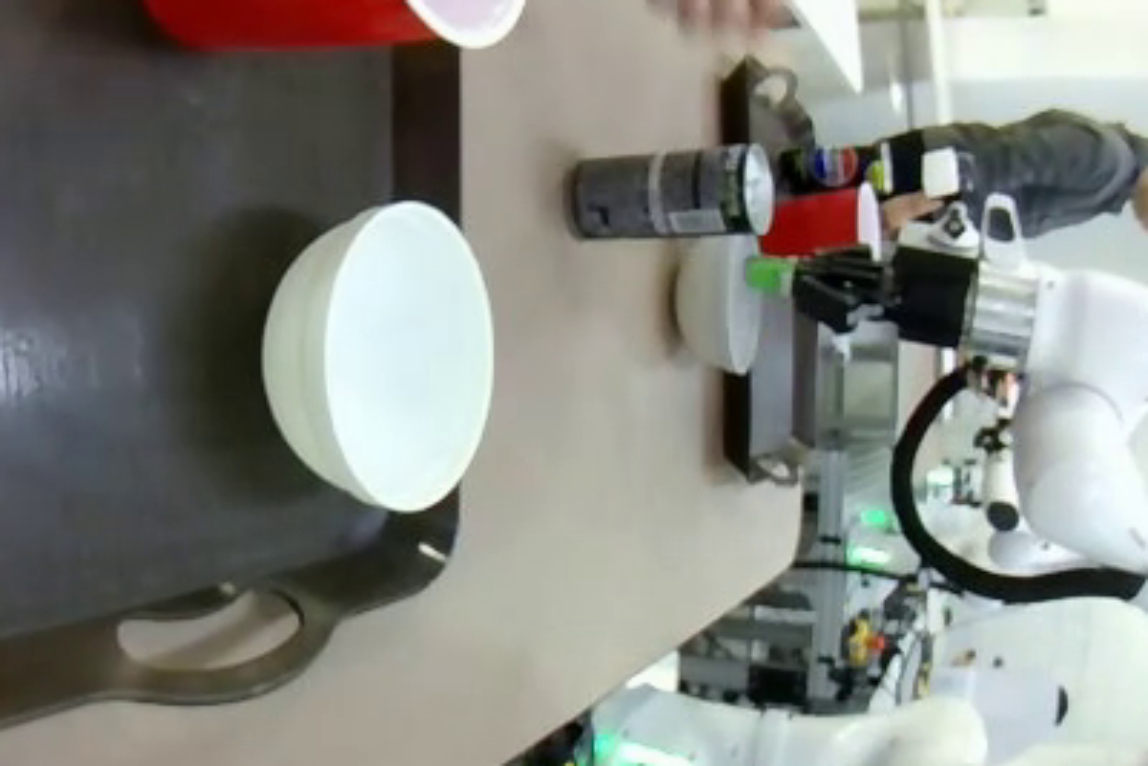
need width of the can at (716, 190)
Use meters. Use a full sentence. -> For the can at (716, 190), the width is 0.048 m.
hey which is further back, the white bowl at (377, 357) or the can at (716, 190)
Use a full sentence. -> As for the white bowl at (377, 357) and the can at (716, 190), the farther away is the can.
